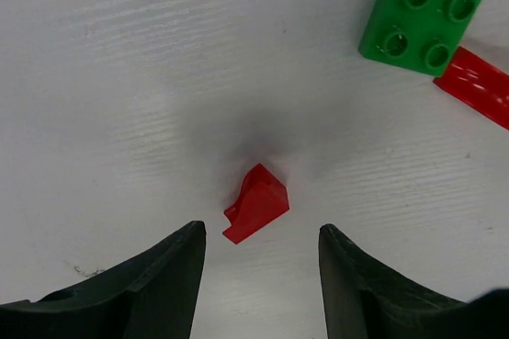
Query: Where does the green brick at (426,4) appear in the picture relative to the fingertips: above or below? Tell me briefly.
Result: The green brick at (426,4) appears above the fingertips in the picture.
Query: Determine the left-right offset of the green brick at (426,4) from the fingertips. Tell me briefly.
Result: Probably 5.5 cm to the right.
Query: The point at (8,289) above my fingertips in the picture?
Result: No.
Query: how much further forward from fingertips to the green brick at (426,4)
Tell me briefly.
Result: Roughly 3.7 cm ahead of the tips.
